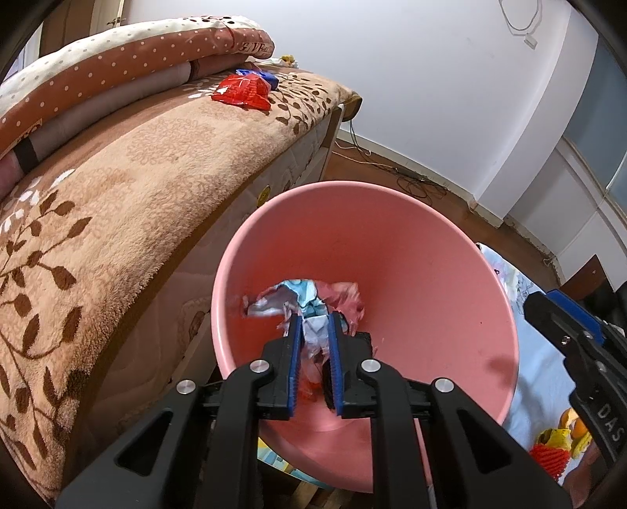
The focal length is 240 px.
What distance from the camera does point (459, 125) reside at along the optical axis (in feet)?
3.781

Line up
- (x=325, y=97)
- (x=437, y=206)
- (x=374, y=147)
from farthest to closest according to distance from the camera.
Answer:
(x=374, y=147) → (x=437, y=206) → (x=325, y=97)

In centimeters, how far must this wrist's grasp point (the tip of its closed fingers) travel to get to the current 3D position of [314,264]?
10.1

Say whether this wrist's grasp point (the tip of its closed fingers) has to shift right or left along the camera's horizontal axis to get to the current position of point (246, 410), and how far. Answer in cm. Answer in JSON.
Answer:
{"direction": "left", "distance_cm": 1.9}

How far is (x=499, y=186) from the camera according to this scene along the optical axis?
47.73 inches

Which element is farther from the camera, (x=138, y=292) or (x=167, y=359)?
(x=167, y=359)

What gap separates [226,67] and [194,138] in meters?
0.362

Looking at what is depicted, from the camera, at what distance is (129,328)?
130 mm

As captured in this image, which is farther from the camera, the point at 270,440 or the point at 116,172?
the point at 116,172

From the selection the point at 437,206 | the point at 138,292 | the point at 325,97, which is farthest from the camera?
the point at 437,206

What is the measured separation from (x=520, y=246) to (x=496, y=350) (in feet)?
6.538

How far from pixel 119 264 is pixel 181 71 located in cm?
39.9

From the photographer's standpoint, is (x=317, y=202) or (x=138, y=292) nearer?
(x=138, y=292)

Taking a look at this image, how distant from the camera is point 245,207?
0.971 ft

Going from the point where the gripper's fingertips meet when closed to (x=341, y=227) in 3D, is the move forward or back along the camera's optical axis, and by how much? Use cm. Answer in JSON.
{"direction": "forward", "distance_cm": 8.6}

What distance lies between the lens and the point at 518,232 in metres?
1.534

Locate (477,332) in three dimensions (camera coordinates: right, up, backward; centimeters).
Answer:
(14.5, -6.6, -17.2)

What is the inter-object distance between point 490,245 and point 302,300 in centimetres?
161.8

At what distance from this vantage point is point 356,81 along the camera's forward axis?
119.0 cm

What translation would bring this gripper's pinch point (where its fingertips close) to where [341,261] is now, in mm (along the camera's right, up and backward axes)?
(27, 31, -110)

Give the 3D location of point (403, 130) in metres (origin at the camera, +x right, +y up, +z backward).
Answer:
(0.580, 0.830, -1.328)

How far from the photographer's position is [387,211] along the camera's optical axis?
0.697 ft

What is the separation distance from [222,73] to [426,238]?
1.830ft

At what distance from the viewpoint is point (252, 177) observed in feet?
0.868

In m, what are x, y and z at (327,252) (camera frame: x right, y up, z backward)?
(0.013, 0.006, -0.227)

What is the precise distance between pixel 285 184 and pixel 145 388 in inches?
16.23

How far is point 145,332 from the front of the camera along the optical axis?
167 mm
